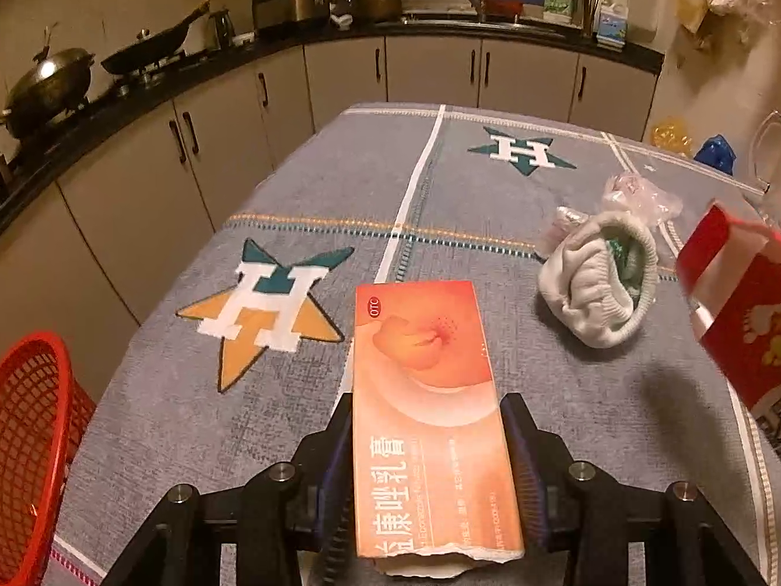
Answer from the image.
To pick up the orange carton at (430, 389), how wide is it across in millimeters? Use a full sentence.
To fit around the orange carton at (430, 389), the fingers should spread 44 mm.
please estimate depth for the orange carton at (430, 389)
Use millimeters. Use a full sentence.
The orange carton at (430, 389) is at a depth of 110 mm.
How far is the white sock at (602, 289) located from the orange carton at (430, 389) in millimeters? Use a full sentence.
Taking depth into account, the white sock at (602, 289) and the orange carton at (430, 389) are 90 mm apart.
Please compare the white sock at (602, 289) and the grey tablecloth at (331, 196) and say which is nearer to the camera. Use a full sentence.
Out of the white sock at (602, 289) and the grey tablecloth at (331, 196), closest to the camera is the white sock.
